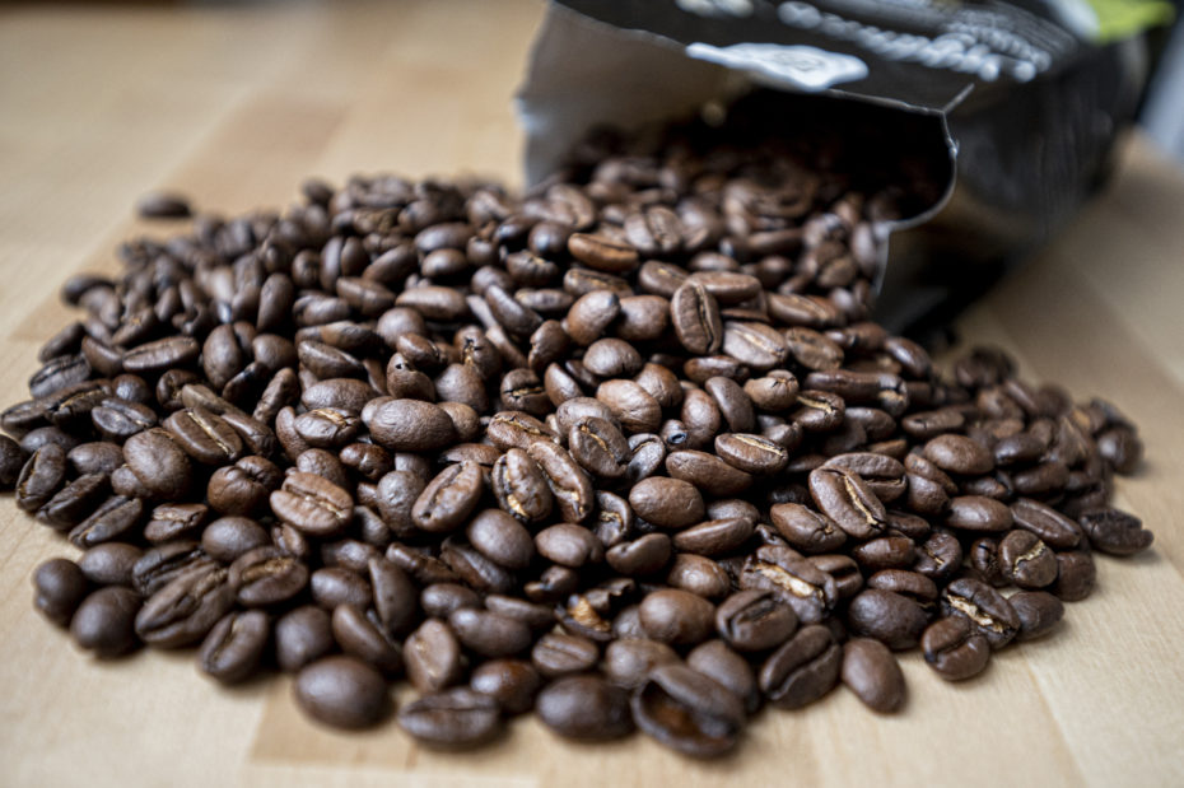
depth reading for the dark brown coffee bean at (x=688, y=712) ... 0.132 m
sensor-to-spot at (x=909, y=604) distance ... 0.142 m
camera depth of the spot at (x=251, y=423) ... 0.154 m
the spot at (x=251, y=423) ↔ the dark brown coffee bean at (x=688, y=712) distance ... 0.066 m
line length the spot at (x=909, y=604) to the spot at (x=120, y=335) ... 0.112 m
